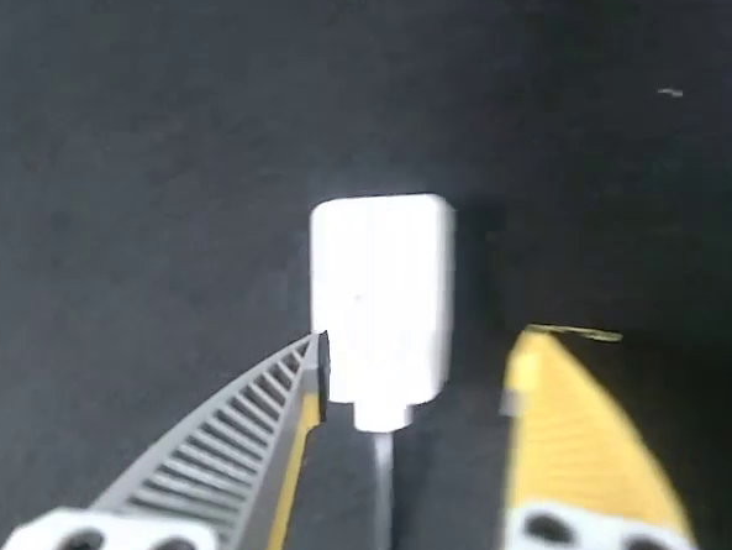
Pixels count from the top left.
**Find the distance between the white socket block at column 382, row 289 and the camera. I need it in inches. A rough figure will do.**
I'd estimate 5 inches.

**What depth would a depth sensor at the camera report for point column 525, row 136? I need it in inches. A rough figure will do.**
Looks like 6 inches.

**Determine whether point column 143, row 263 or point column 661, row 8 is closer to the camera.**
I'd say point column 661, row 8.

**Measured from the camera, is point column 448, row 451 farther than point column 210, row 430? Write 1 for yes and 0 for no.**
1

